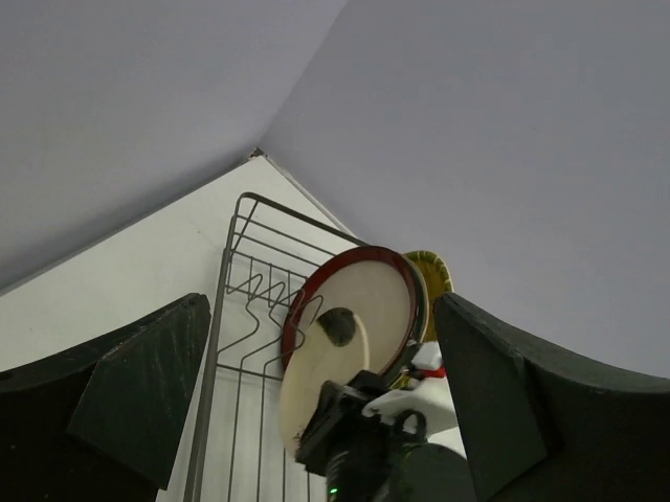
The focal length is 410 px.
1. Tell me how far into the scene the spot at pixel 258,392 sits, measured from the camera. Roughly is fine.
48 centimeters
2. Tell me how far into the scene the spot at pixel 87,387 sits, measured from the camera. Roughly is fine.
8 centimeters
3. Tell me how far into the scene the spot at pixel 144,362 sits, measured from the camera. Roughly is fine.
10 centimeters
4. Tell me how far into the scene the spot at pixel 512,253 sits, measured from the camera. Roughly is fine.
71 centimeters
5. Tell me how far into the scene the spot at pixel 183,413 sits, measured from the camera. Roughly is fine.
13 centimeters
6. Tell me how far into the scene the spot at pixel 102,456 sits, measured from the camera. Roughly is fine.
8 centimeters
